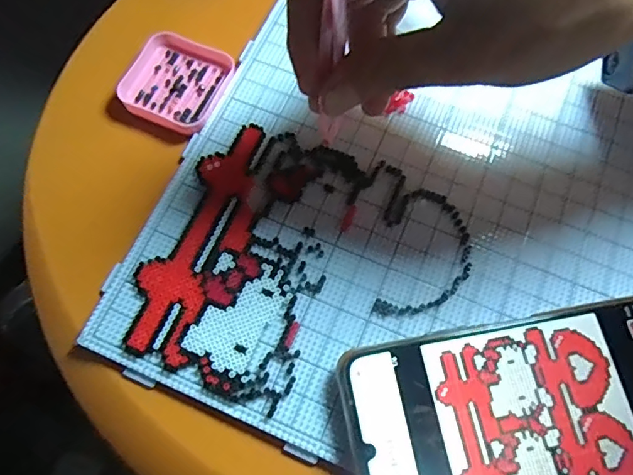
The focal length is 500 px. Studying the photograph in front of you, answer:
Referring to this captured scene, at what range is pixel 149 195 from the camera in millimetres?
251

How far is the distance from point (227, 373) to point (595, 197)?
19.3 centimetres

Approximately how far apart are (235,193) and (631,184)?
0.638 ft

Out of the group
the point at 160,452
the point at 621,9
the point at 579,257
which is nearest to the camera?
the point at 621,9

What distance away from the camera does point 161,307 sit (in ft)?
0.73

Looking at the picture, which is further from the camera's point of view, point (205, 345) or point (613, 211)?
point (613, 211)

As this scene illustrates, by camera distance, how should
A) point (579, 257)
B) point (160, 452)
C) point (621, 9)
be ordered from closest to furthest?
point (621, 9)
point (160, 452)
point (579, 257)

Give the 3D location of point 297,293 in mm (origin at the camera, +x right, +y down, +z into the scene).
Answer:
(-8, 25, 227)

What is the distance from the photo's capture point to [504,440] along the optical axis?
0.20 metres

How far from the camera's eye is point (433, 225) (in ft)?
0.79

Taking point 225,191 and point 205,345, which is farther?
point 225,191

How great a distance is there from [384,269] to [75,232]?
0.479 ft

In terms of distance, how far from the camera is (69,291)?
8.95 inches

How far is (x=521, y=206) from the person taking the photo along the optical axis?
0.24 meters

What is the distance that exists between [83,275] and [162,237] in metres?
0.04

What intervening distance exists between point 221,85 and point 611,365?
0.747 feet

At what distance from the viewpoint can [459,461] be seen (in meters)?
0.19

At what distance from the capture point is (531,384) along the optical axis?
20.5cm

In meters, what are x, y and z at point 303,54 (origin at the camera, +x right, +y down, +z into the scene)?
(-0.005, -0.069, 0.189)

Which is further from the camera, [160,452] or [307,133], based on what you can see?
[307,133]

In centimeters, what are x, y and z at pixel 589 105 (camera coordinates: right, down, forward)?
(14.2, -6.9, 26.1)

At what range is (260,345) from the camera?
8.64 inches

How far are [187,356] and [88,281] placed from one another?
0.197ft
